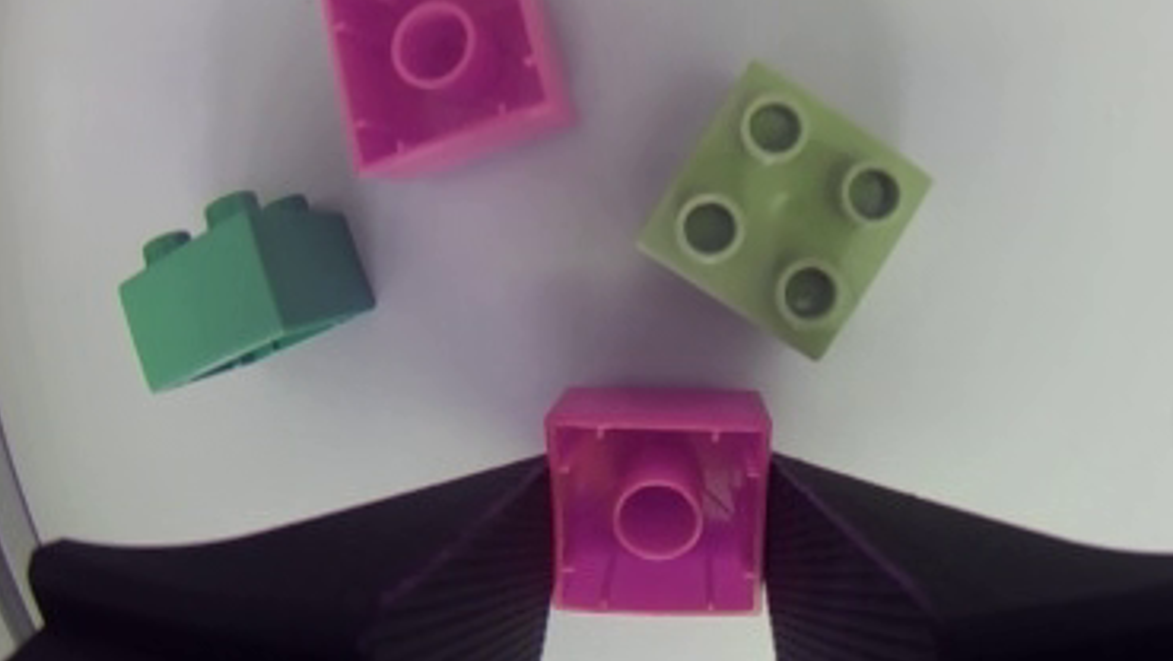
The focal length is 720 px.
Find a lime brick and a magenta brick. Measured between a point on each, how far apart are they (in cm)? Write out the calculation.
Lime brick: pixel (789, 208), depth: about 9.9 cm
Magenta brick: pixel (659, 484), depth: about 9.2 cm
Gap across the image: about 4.1 cm
Depth gap = 9.9 - 9.2 = 0.7 cm
Straight-line distance = sqrt(gap across the image^2 + depth gap^2) = sqrt(4.1^2 + 0.7^2) = 4.2 cm
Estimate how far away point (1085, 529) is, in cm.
12.0
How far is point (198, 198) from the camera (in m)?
0.12
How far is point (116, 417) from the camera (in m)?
0.13
